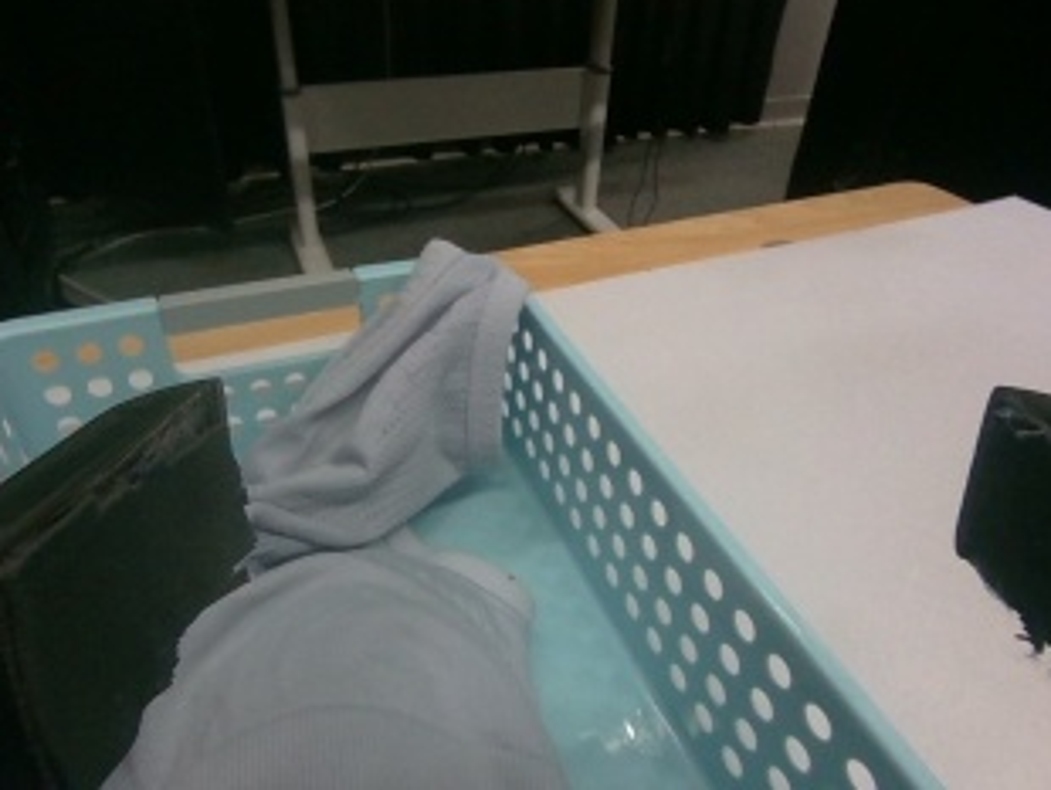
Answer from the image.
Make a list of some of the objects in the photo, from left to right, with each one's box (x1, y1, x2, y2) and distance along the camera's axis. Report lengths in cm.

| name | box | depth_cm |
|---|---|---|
| gray cloth garment | [105, 529, 566, 790] | 18.6 |
| gray cloth garment | [241, 241, 529, 576] | 26.2 |

